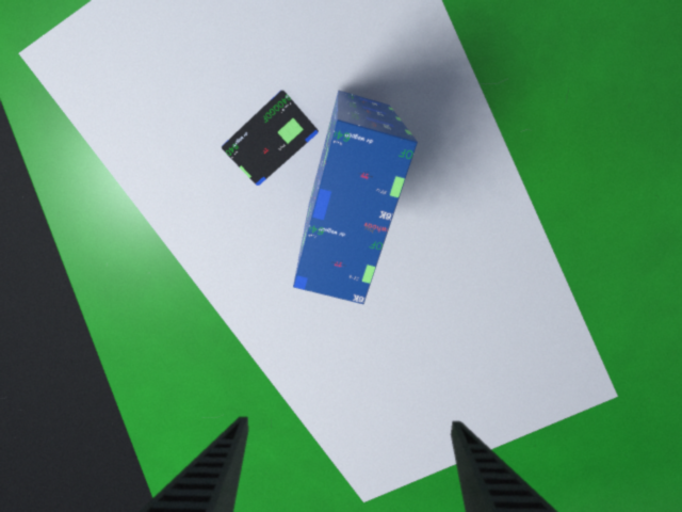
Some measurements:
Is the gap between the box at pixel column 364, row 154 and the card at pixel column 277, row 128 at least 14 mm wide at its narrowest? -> no
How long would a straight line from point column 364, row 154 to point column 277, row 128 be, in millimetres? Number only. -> 210
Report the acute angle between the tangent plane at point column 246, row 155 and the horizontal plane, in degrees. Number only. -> 0
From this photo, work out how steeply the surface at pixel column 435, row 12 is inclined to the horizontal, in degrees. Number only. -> 0
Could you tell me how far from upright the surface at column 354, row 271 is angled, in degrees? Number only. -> 90
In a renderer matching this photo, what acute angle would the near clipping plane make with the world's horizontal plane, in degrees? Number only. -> 23
